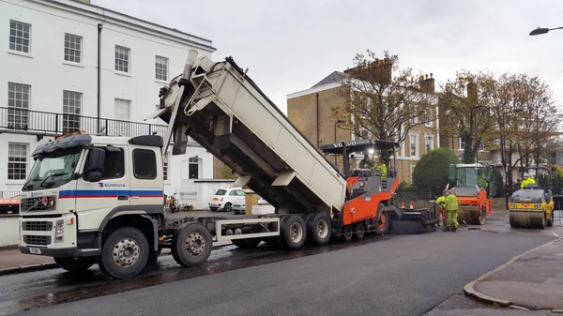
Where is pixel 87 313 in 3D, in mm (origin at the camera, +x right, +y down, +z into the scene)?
(-2552, 2052, 6207)

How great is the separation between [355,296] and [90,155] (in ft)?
16.3

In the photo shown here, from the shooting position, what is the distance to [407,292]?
7.18 meters

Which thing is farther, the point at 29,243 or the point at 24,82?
the point at 24,82

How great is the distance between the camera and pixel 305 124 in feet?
142

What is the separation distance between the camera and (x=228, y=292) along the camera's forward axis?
23.9 ft

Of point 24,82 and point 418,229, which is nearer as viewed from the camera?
point 418,229

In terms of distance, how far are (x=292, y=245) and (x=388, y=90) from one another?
17.5 m

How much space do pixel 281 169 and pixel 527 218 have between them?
11.0 meters

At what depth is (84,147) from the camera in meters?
8.20

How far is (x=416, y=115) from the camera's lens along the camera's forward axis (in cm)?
2708

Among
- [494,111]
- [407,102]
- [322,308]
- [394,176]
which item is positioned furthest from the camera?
[494,111]

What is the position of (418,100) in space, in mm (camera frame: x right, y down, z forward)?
(8030, -3367, 27719)

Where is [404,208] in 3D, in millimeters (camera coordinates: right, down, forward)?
(4320, 1774, 16500)

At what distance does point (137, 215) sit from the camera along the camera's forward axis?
8.90 m

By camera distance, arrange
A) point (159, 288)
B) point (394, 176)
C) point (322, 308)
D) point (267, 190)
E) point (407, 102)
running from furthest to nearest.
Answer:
point (407, 102)
point (394, 176)
point (267, 190)
point (159, 288)
point (322, 308)

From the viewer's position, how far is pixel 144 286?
309 inches

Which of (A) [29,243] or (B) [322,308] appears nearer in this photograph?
(B) [322,308]

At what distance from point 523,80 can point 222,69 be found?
31813 mm

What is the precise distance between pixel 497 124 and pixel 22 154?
3142 centimetres

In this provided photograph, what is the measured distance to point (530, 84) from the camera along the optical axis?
114 feet

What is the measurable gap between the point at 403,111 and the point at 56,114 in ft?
59.6

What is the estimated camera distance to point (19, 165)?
790 inches
